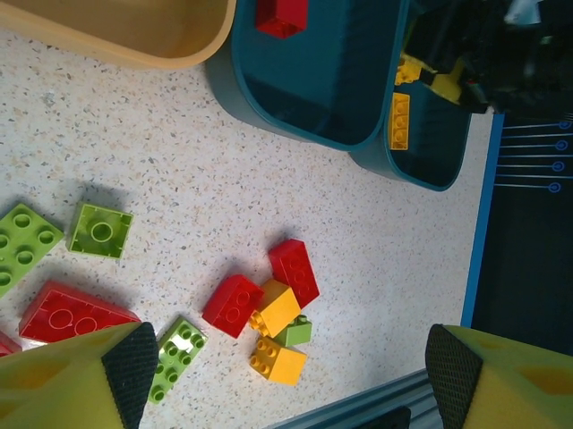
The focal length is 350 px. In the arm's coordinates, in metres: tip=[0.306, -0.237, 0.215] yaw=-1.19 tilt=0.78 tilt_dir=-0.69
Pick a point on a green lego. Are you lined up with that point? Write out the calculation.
Green lego: pixel (29, 237)
Spot straight below the gripper: (113, 238)
Offset right in the image ≈ -0.045 m
Offset up in the image ≈ 0.005 m
Image right, in the arm's axes = (cos(yaw), sin(yaw)) = (cos(-1.19), sin(-1.19)) = (0.372, -0.928)
Image up, in the arm's axes = (-sin(yaw), cos(yaw)) = (0.928, 0.372)
Move = offset right × image right + offset up × image up = -0.045 × (0.372, -0.928) + 0.005 × (0.928, 0.372) = (-0.012, 0.044) m
Goal = tip + move = (0.306, -0.237) + (-0.012, 0.044) = (0.294, -0.193) m
Length of the move = √((-0.012)² + 0.044²) = 0.046 m
Lined up (within 0.02 m)? 0.046 ≥ 0.02, so no
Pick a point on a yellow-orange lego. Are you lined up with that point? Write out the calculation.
Yellow-orange lego: pixel (279, 364)
Spot straight below the gripper: (113, 238)
Offset right in the image ≈ 0.133 m
Offset up in the image ≈ -0.133 m
Image right, in the arm's axes = (cos(yaw), sin(yaw)) = (cos(-1.19), sin(-1.19)) = (0.372, -0.928)
Image up, in the arm's axes = (-sin(yaw), cos(yaw)) = (0.928, 0.372)
Move = offset right × image right + offset up × image up = 0.133 × (0.372, -0.928) + (-0.133) × (0.928, 0.372) = (-0.074, -0.173) m
Goal = tip + move = (0.306, -0.237) + (-0.074, -0.173) = (0.232, -0.410) m
Length of the move = √((-0.074)² + (-0.173)²) = 0.188 m
Lined up (within 0.02 m)? 0.188 ≥ 0.02, so no
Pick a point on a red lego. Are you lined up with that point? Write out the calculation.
Red lego: pixel (229, 307)
Spot straight below the gripper: (113, 238)
Offset right in the image ≈ 0.087 m
Offset up in the image ≈ -0.069 m
Image right, in the arm's axes = (cos(yaw), sin(yaw)) = (cos(-1.19), sin(-1.19)) = (0.372, -0.928)
Image up, in the arm's axes = (-sin(yaw), cos(yaw)) = (0.928, 0.372)
Move = offset right × image right + offset up × image up = 0.087 × (0.372, -0.928) + (-0.069) × (0.928, 0.372) = (-0.032, -0.106) m
Goal = tip + move = (0.306, -0.237) + (-0.032, -0.106) = (0.274, -0.343) m
Length of the move = √((-0.032)² + (-0.106)²) = 0.111 m
Lined up (within 0.02 m)? 0.111 ≥ 0.02, so no
